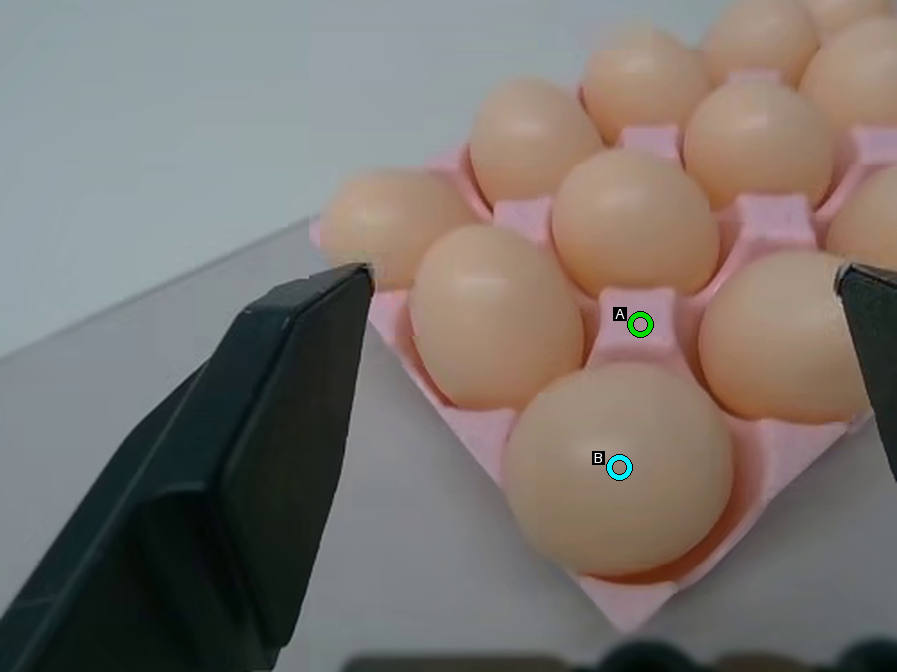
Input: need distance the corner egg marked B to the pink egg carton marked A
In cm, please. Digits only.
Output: 4.1
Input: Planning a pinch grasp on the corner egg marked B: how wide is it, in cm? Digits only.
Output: 4.2
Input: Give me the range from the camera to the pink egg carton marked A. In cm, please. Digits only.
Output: 15.5
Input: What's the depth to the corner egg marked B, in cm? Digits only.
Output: 12.2
